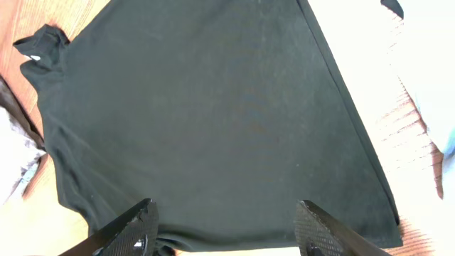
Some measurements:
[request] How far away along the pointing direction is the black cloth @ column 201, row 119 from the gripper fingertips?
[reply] 0.230 meters.
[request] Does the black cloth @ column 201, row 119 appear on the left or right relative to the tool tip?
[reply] Left.
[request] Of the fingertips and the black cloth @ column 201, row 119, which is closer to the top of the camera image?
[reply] The black cloth @ column 201, row 119.
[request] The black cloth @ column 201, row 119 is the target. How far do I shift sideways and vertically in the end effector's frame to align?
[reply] Left by 0.036 meters, down by 0.055 meters.
